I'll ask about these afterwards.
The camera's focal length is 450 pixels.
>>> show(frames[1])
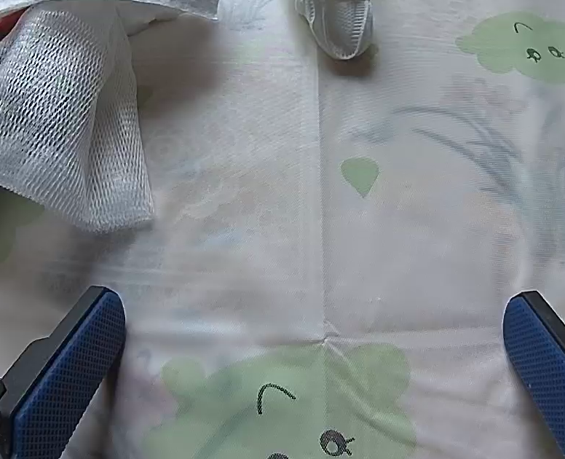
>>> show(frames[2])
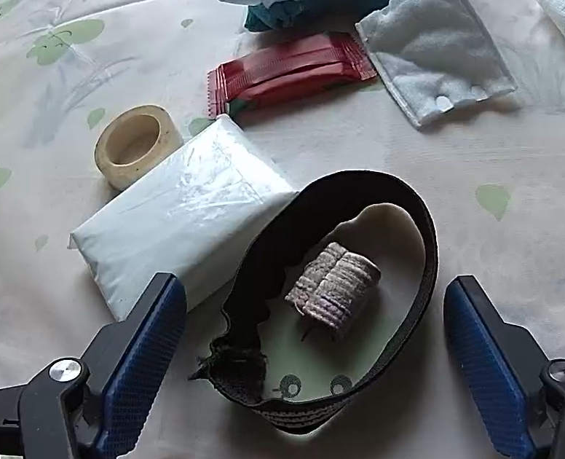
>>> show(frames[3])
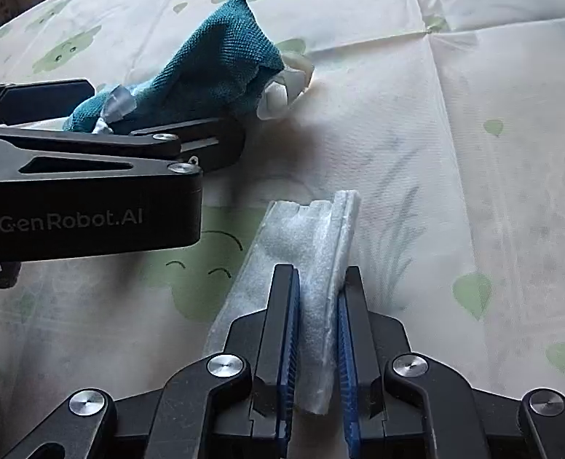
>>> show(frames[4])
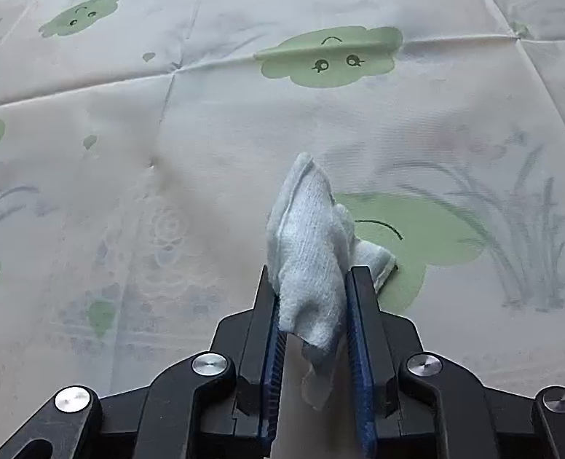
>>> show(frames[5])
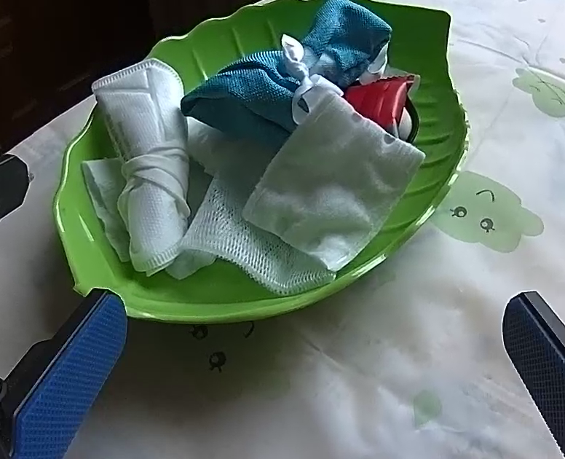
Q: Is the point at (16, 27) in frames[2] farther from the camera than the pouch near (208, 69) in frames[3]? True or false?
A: True
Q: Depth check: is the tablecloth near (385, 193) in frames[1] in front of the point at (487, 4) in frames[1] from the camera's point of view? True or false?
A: True
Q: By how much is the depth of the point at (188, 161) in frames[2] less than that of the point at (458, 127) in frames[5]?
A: 0.045 meters
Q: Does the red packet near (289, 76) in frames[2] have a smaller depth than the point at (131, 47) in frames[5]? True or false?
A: True
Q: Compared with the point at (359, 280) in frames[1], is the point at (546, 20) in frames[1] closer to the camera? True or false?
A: False
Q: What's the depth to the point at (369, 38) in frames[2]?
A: 0.171 meters
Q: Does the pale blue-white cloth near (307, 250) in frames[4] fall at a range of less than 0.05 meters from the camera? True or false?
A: False
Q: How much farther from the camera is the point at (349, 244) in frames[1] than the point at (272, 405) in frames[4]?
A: 0.043 meters
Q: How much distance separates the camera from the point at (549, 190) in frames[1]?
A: 0.126 meters
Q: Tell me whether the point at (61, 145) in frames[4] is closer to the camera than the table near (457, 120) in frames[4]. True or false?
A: False
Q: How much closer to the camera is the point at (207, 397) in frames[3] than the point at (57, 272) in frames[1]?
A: 0.047 meters
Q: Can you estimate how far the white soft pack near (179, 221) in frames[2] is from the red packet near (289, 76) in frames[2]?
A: 0.078 meters
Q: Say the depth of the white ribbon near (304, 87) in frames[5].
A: 0.166 meters
